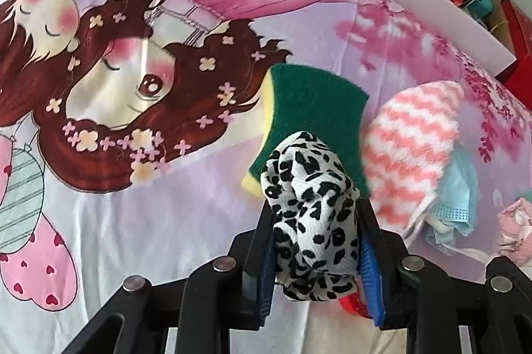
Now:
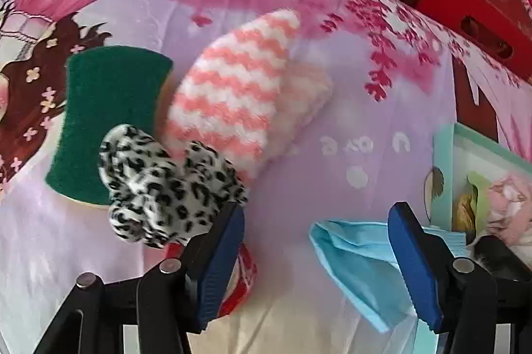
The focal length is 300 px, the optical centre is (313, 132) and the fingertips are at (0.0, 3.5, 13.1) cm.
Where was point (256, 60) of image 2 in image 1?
[438, 110]
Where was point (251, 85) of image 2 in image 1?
[434, 128]
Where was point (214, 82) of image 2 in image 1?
[405, 121]
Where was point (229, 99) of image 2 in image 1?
[416, 136]
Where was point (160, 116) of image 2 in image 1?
[361, 140]
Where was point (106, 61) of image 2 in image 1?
[313, 77]
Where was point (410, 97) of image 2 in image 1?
[504, 162]
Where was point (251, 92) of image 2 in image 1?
[434, 133]
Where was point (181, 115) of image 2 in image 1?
[377, 142]
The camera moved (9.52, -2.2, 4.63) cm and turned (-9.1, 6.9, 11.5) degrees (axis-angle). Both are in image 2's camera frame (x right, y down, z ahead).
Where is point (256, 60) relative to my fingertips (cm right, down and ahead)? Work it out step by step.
Match in image 1: (438, 110)
Lens distortion: too large to triangulate
Depth by eye ≈ 17.9 cm
Right of the camera = (x - centre x) × depth / focal length = (256 - 313) × 17.9 / 300 = -3.4 cm
Down from the camera = (y - centre y) × depth / focal length = (60 - 132) × 17.9 / 300 = -4.3 cm
Offset = (right, down, depth) - fingertips = (-3.4, -4.3, 17.9) - (0.0, 3.5, 13.1) = (-3.4, -7.8, 4.8) cm
Is that point where the fingertips would close? no
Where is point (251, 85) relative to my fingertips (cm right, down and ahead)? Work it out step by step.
Match in image 1: (434, 128)
Lens distortion: small
With the camera's turn undone = (434, 128) rotated by (9.1, -6.9, -11.5) degrees = (388, 61)
Disparity in x = 388 - 251 = 137 px
Pixels from centre = 388 - 313 = 75 px
Depth = (focal length × move right - pixels from centre × move ahead) / disparity = (300 × 9.52 - 75 × 4.63) / 137 = (2856 - 347.25) / 137 = 2508.75 / 137 = 18.3 cm
Right of the camera = (x - centre x) × depth / focal length = (251 - 313) × 18.3 / 300 = -3.8 cm
Down from the camera = (y - centre y) × depth / focal length = (85 - 132) × 18.3 / 300 = -2.9 cm
Offset = (right, down, depth) - fingertips = (-3.8, -2.9, 18.3) - (0.0, 3.5, 13.1) = (-3.8, -6.4, 5.2) cm
Is that point where the fingertips would close? no
